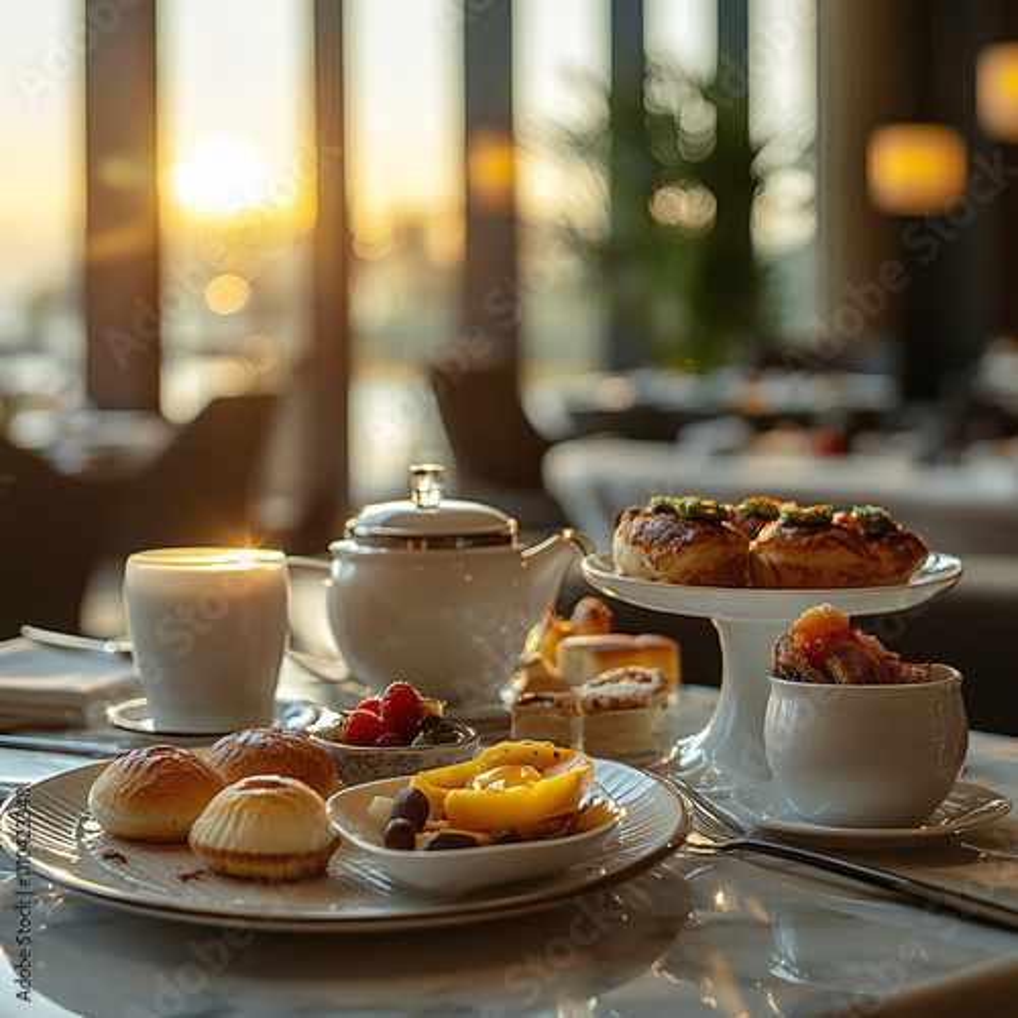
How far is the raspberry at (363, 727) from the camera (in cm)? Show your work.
Opposite edges: (342, 727), (384, 727)
True span ≈ 2.6 cm
Apparent span = 384 − 342 = 42 px
Focal length ≈ 1440 px
Depth = focal length × true span ÷ apparent span = 1440 × 2.6 ÷ 42 = 89.1 cm
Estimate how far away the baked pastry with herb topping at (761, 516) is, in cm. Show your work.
Opposite edges: (746, 536), (784, 502)
True span ≈ 4.2 cm
Apparent span = √((784 − 746)² + (536 − 502)²) = 51 px
Depth = focal length × true span ÷ apparent span = 1440 × 4.2 ÷ 51 = 118.6 cm
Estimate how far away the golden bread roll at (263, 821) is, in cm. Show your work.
Opposite edges: (188, 836), (338, 837)
True span ≈ 7.6 cm
Apparent span = √((338 − 188)² + (837 − 836)²) = 150 px
Depth = focal length × true span ÷ apparent span = 1440 × 7.6 ÷ 150 = 73.0 cm
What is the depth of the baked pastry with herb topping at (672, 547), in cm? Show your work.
Opposite edges: (613, 537), (749, 544)
True span ≈ 10.3 cm
Apparent span = √((749 − 613)² + (544 − 537)²) = 136 px
Depth = focal length × true span ÷ apparent span = 1440 × 10.3 ÷ 136 = 109.1 cm
